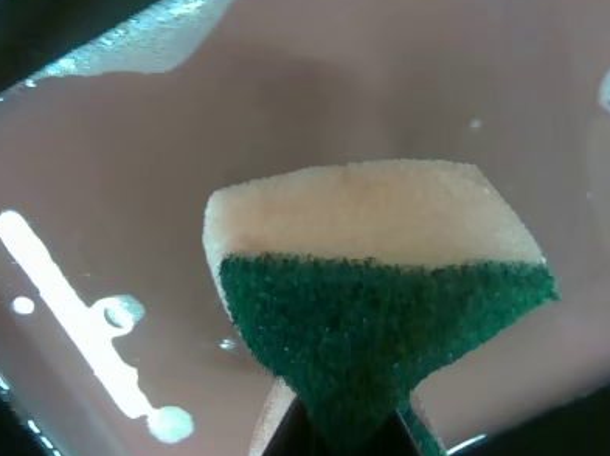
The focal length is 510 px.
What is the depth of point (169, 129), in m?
0.144
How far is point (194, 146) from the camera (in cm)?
14.5
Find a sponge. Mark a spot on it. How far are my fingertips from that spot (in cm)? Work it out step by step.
Where the fingertips would meet: at (335, 413), depth ≈ 9.5 cm
Sponge: at (377, 262), depth ≈ 7.8 cm
Ahead = object depth - fingertip depth = 7.8 - 9.5 = -1.7 cm
Right of the fingertips ≈ 0.7 cm
Down from the fingertips ≈ -2.9 cm
Straight-line distance = √(ahead² + right² + down²) = √((-1.7)² + 0.7² + (-2.9)²) = 3.4 cm
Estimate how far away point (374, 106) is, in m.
0.145
